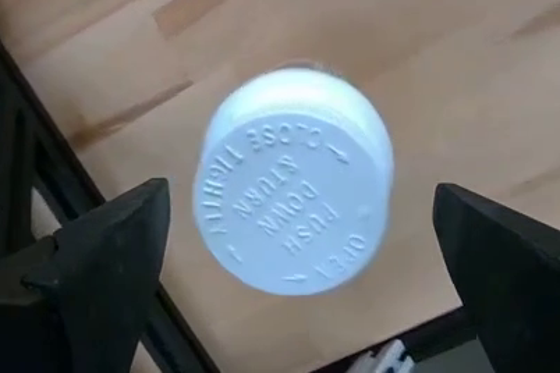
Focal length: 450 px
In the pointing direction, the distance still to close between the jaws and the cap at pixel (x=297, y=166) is 0.006 metres.
